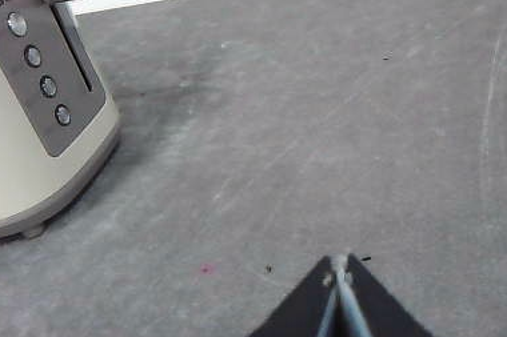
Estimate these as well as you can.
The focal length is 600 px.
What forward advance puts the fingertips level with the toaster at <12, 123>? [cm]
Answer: Approx. 23.1 cm.
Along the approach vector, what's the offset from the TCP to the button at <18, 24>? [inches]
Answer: 10.1 in or so.
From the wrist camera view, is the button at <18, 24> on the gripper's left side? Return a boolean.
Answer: true
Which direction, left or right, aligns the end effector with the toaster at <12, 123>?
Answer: That's left.
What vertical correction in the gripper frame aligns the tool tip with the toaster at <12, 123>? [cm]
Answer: The gripper should go 3.8 cm down.
